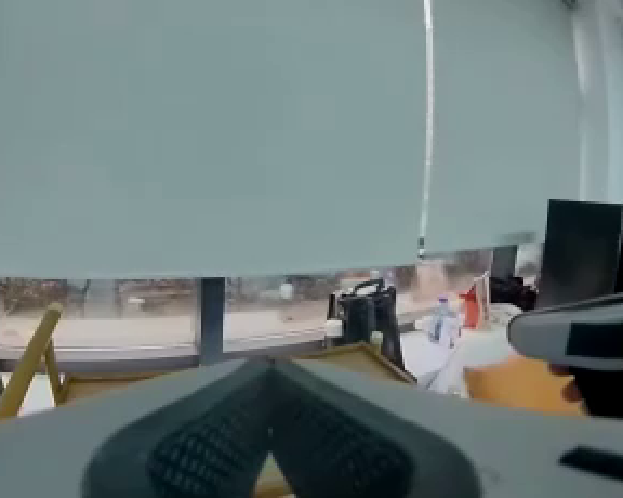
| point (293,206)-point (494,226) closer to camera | point (293,206) |
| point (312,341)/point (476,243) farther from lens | point (476,243) |
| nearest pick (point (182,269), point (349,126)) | point (182,269) |
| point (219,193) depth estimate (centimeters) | 91.7 |
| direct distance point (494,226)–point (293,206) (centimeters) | 115.5 |
